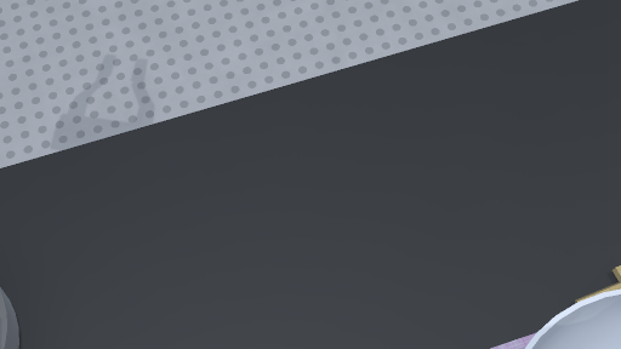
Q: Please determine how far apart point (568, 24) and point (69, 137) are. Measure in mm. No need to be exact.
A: 965 mm
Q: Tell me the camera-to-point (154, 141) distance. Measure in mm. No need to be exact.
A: 734 mm
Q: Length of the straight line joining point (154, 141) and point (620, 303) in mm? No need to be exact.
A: 316 mm
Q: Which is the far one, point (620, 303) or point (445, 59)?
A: point (445, 59)
